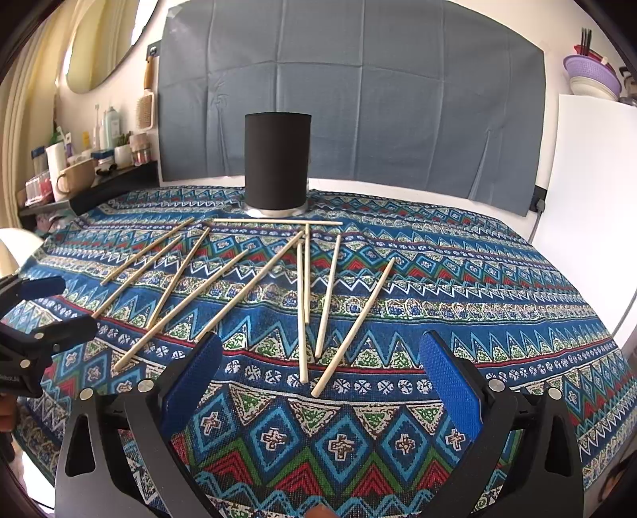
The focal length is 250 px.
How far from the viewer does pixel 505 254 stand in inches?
13.19

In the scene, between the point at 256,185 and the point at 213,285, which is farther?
the point at 256,185

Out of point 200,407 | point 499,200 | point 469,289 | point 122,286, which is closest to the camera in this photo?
point 200,407

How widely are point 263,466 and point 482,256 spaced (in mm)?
379

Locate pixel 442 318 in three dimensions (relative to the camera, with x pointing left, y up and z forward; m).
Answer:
(-0.113, -0.048, 0.199)

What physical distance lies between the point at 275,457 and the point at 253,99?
26.69 inches

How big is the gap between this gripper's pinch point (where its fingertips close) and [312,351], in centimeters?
4.6

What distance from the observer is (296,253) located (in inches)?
11.27

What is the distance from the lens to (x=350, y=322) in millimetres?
196

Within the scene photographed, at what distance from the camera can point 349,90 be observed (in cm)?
47.9

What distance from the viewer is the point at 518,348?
6.41 inches

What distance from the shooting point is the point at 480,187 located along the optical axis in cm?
56.6

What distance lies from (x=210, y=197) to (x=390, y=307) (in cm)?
42.9

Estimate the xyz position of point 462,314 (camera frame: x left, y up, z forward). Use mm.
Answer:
(-140, -48, 206)

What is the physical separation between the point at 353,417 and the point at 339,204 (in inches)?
15.54

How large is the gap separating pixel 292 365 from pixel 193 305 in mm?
107

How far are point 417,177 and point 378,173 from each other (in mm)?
108

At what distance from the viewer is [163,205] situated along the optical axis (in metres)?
0.426

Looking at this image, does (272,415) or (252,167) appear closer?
(272,415)

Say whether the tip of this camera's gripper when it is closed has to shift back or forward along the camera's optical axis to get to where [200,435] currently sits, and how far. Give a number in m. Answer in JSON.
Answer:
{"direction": "back", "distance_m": 0.026}

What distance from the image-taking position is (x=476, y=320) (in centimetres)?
19.8

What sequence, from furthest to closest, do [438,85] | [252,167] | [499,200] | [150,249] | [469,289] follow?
[499,200]
[438,85]
[252,167]
[150,249]
[469,289]

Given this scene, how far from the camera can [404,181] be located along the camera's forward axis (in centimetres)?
59.2

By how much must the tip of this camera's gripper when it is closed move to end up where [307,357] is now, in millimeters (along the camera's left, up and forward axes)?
(8, -27, 34)

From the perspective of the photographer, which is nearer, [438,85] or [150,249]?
[150,249]

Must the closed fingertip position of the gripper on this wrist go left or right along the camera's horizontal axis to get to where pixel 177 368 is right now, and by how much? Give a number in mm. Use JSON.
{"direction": "left", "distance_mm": 52}

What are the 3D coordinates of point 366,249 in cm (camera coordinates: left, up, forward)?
(-5.9, 2.0, 29.3)
